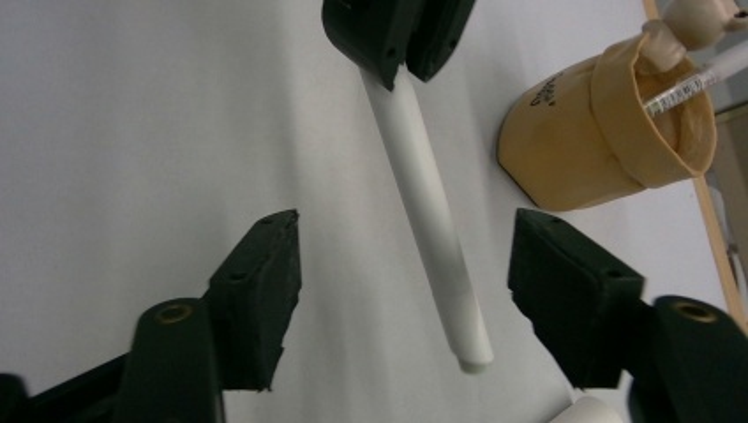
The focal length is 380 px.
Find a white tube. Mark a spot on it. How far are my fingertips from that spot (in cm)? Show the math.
Where the fingertips would meet: pixel (403, 233), depth ~ 11.2 cm
White tube: pixel (396, 108), depth ~ 10.0 cm
Forward = object depth - fingertip depth = 10.0 - 11.2 = -1.2 cm
Right of the fingertips ~ -0.3 cm
Down from the fingertips ~ -3.3 cm
Total distance = sqrt(forward**2 + right**2 + down**2) = sqrt((-1.2)**2 + (-0.3)**2 + (-3.3)**2) = 3.5 cm
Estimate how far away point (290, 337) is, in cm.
14.0
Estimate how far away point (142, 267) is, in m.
0.122
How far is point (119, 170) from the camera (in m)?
0.125
